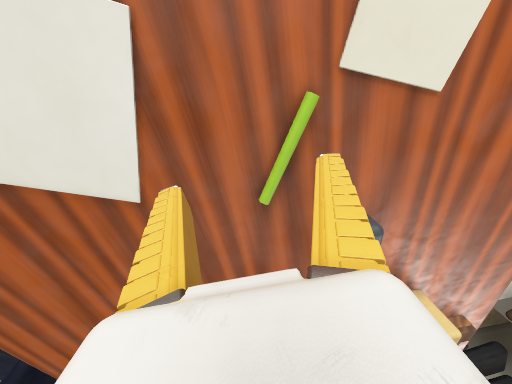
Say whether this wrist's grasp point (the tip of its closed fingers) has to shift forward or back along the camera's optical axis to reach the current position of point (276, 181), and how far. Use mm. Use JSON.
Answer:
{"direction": "forward", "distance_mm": 61}

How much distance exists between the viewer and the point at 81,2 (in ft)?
0.497

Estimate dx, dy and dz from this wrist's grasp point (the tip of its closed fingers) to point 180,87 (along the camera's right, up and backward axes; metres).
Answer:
(-0.073, 0.100, -0.019)

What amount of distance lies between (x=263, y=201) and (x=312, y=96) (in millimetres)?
134

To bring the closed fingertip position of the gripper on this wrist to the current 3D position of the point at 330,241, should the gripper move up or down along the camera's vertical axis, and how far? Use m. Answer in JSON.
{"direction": "down", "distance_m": 0.027}

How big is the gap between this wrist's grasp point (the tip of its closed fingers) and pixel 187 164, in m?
0.102

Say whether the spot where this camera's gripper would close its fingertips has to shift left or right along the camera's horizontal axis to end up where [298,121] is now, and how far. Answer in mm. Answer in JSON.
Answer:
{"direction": "right", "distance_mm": 52}

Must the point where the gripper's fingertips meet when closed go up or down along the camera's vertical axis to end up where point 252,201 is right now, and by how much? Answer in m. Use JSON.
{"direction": "down", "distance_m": 0.022}

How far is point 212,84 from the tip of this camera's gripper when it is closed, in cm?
11.4

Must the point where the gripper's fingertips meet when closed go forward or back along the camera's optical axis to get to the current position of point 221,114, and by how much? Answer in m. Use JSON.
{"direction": "forward", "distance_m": 0.034}

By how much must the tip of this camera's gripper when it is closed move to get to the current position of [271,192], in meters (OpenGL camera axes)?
(0.026, -0.009, -0.067)

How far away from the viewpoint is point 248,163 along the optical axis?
0.758 feet

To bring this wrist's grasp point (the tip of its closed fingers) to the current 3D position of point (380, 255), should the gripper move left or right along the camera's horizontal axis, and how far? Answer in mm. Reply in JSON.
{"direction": "right", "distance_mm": 47}

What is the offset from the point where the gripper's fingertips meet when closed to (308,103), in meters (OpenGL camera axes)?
(0.061, 0.086, -0.023)

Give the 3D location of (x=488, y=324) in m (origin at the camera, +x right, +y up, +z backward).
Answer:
(2.827, -1.611, -2.191)

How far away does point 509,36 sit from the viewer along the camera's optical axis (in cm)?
19.2

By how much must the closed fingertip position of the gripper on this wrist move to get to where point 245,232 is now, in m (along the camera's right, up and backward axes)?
(-0.011, -0.072, -0.113)

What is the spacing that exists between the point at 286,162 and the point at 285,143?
0.074 feet

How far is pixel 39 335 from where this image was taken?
35.4 cm
